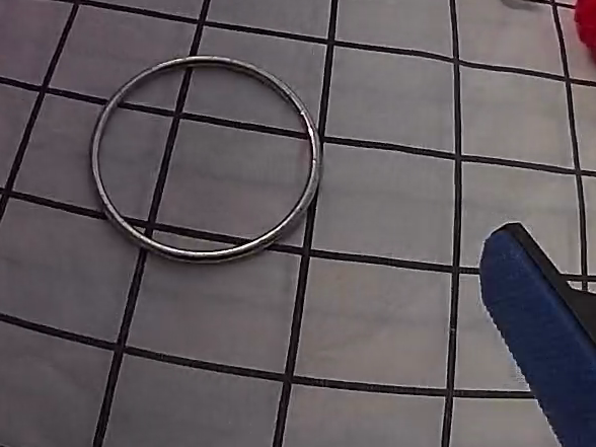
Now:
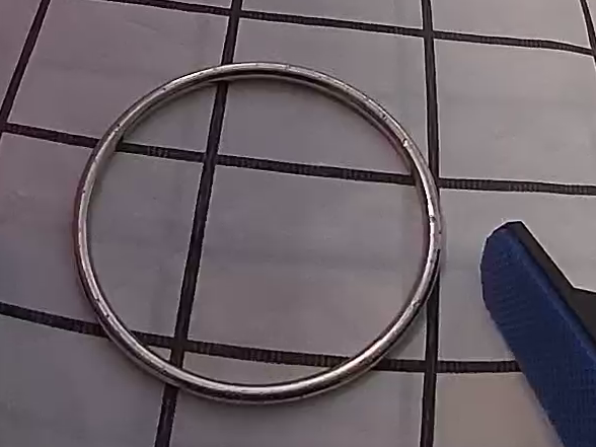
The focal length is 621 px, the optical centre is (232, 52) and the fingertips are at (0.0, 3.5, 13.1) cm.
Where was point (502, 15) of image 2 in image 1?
[389, 32]
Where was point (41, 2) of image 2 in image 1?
[71, 9]
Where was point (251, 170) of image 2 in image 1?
[203, 123]
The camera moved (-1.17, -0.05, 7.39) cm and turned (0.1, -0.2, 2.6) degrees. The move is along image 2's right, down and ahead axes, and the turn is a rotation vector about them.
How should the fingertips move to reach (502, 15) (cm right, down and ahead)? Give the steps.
Same point in image 1: (389, 32)
Lens distortion: too large to triangulate
Depth ≈ 14.7 cm
Right of the camera ≈ 6.8 cm
Down from the camera ≈ -0.9 cm
From the fingertips = (right, down, depth) − fingertips = (6.8, -0.9, 14.7) − (0.0, 3.5, 13.1) = (6.8, -4.4, 1.6) cm
Between the fingers? no
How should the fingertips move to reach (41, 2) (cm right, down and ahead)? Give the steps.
Same point in image 1: (71, 9)
Lens distortion: small
With the camera's turn undone = (71, 9) rotated by (-0.1, 0.2, -2.6) degrees = (72, 17)
Shift in x = 72 − 41 = 31 px
Pixels from centre = 72 − 232 = -160 px
Depth = (focal length × move right − pixels from centre × move ahead) / shift = (621 × (-1.17) − (-160) × 7.39) / 31 = (-726.57 − (-1182.4)) / 31 = 455.83 / 31 = 14.7 cm
Right of the camera ≈ -4.7 cm
Down from the camera ≈ -1.2 cm
From the fingertips = (right, down, depth) − fingertips = (-4.7, -1.2, 14.7) − (0.0, 3.5, 13.1) = (-4.7, -4.7, 1.6) cm
Between the fingers? no
